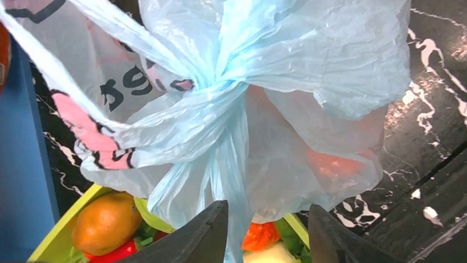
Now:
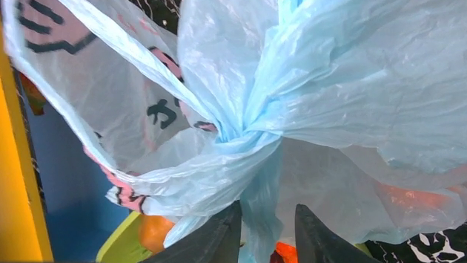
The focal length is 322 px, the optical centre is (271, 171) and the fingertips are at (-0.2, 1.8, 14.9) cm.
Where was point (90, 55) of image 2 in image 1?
[52, 25]
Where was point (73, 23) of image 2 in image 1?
out of view
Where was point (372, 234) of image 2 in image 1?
[306, 202]
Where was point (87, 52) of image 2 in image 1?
[50, 22]
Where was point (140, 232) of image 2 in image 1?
[74, 235]
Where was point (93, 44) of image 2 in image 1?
[55, 14]
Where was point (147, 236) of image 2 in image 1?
[84, 238]
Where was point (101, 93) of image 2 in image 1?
[67, 61]
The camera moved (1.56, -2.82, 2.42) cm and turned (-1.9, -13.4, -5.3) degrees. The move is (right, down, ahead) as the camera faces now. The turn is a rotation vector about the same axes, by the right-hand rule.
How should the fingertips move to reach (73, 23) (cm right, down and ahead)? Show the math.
Same point in image 1: out of view, so can't triangulate
Depth ≈ 13.1 cm
Right of the camera ≈ -8.2 cm
Down from the camera ≈ -6.1 cm
Offset = (right, down, depth) - fingertips = (-8.2, -6.1, 13.1) - (-0.2, 1.8, 14.9) = (-8.0, -7.9, -1.8) cm
Would the fingertips close on that exact spot? no
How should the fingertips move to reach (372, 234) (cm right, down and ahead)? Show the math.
Same point in image 1: (306, 202)
Lens distortion: small
With the camera's turn undone = (306, 202) rotated by (1.9, 13.4, 5.3) degrees = (383, 199)
Parallax in y = 199 - 234 = -35 px
Pixels from centre = 199 - 171 = 28 px
Depth = (focal length × move down - pixels from centre × move ahead) / parallax = (322 × (-2.82) - 28 × 2.42) / (-35) = (-908.04 - 67.76) / (-35) = -975.8 / (-35) = 27.9 cm
Right of the camera = (x - centre x) × depth / focal length = (372 - 271) × 27.9 / 322 = 8.8 cm
Down from the camera = (y - centre y) × depth / focal length = (234 - 171) × 27.9 / 322 = 5.5 cm
Offset = (right, down, depth) - fingertips = (8.8, 5.5, 27.9) - (-0.2, 1.8, 14.9) = (9.0, 3.7, 13.0) cm
Would the fingertips close on that exact spot? no
